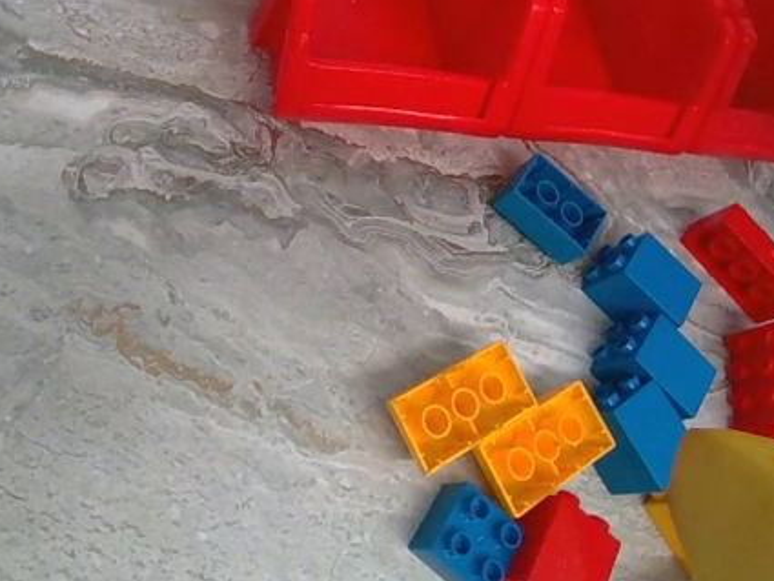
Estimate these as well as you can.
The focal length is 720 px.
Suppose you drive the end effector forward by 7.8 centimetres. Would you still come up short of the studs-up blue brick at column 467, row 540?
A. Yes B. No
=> A. Yes
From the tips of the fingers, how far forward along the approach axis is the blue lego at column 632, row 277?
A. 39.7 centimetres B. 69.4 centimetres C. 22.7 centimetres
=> C. 22.7 centimetres
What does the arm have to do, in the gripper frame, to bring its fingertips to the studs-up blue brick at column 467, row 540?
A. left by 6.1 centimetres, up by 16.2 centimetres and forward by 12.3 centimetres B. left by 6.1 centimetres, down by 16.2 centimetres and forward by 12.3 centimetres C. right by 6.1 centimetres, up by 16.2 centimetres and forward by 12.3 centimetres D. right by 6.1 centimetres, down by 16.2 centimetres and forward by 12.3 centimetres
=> D. right by 6.1 centimetres, down by 16.2 centimetres and forward by 12.3 centimetres
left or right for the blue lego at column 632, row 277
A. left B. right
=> B. right
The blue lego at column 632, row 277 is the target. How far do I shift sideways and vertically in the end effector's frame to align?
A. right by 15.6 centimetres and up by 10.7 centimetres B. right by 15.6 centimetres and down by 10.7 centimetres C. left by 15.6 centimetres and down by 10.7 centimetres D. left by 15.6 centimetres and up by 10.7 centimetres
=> B. right by 15.6 centimetres and down by 10.7 centimetres
